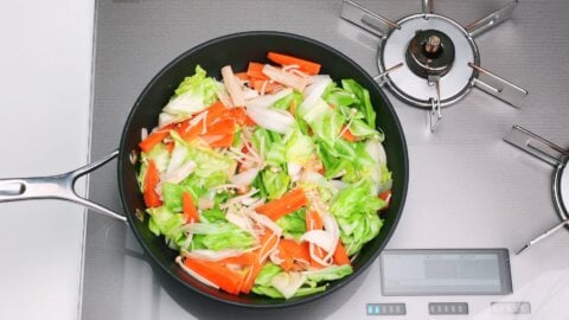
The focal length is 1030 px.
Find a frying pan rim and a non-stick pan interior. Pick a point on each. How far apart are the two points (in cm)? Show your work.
Frying pan rim: pixel (227, 38), depth ≈ 101.1 cm
Non-stick pan interior: pixel (240, 61), depth ≈ 104.8 cm
Gap in the image plane ≈ 2.1 cm
Depth gap = 104.8 - 101.1 = 3.7 cm
Distance = √(gap in the image plane² + depth gap²) = √(2.1² + 3.7²) = 4.3 cm
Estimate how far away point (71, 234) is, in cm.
104.1
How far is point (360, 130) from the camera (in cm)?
101.1
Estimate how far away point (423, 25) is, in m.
1.09
